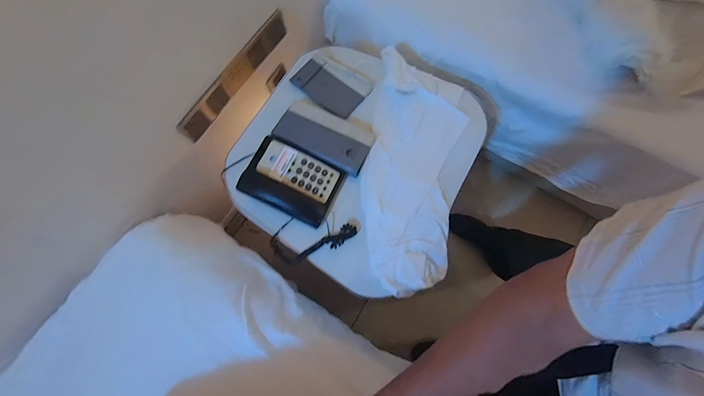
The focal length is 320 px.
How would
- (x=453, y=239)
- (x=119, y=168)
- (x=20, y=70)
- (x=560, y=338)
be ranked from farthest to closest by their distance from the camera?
(x=453, y=239), (x=119, y=168), (x=20, y=70), (x=560, y=338)

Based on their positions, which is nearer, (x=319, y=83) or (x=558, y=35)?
(x=319, y=83)

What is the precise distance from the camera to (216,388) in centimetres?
62.7

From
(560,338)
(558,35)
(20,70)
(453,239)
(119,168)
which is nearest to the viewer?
(560,338)

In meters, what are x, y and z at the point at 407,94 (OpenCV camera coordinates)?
(0.146, -0.271, 0.829)

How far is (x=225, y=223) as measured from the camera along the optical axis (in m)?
1.103

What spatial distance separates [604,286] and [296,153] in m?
0.621

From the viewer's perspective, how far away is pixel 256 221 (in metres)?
0.758

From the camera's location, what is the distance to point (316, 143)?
779mm

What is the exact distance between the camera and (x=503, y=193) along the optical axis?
134.7cm

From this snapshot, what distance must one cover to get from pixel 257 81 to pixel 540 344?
1.000 m

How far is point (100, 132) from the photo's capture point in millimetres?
787

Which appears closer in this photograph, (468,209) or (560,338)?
(560,338)

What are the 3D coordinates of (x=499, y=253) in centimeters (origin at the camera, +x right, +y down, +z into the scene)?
(57.1, 21.6, 122.6)

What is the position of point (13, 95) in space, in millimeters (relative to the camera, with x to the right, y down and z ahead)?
(-705, -213, 659)

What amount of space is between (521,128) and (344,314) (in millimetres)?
882

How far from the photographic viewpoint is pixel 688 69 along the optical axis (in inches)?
34.76

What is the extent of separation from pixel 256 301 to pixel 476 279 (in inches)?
32.90

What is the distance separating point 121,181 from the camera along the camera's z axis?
815 millimetres

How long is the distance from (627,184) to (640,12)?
503mm

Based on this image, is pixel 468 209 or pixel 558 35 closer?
pixel 558 35

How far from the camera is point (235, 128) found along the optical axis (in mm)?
1017

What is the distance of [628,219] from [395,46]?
0.808 meters
